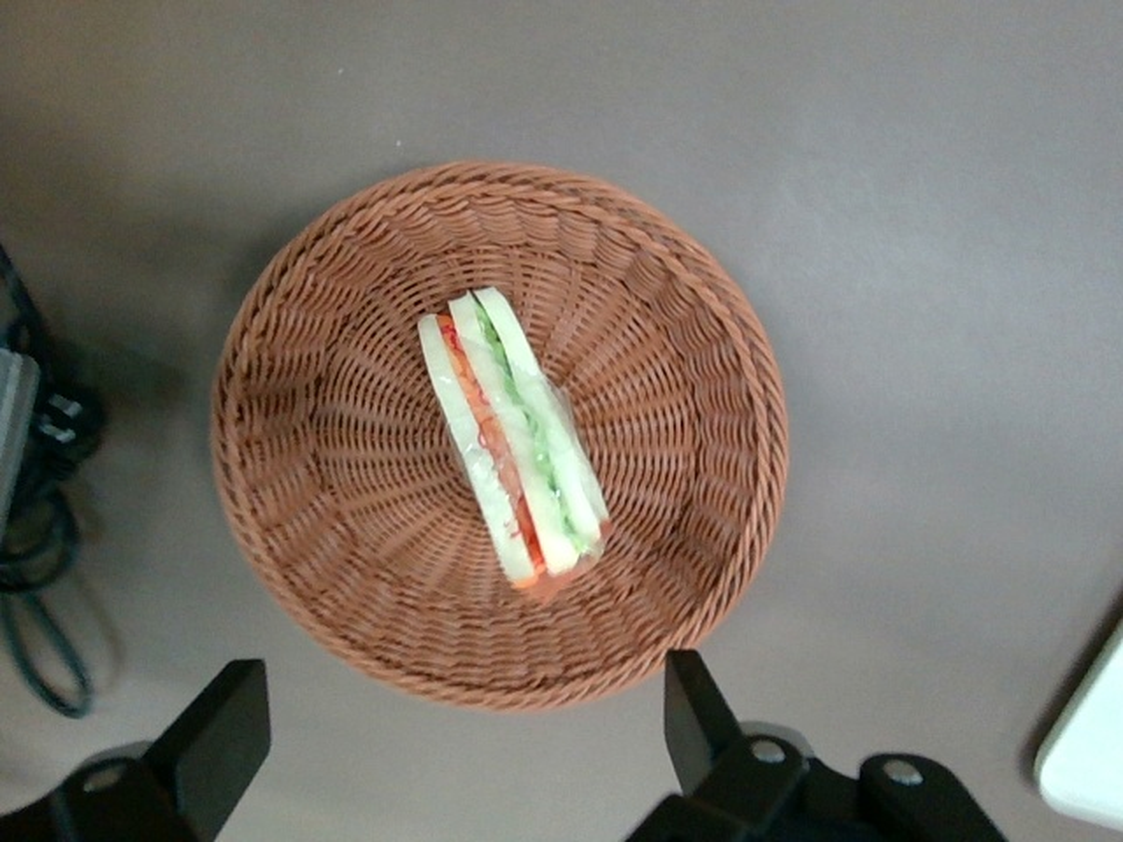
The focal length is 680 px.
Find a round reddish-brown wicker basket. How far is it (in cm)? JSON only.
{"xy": [353, 581], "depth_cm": 39.6}
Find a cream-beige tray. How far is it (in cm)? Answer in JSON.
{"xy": [1088, 756], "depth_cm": 45.0}
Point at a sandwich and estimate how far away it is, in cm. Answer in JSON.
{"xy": [513, 441], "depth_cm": 29.6}
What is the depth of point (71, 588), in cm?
43.1
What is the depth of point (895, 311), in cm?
37.2
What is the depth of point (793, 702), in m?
0.45
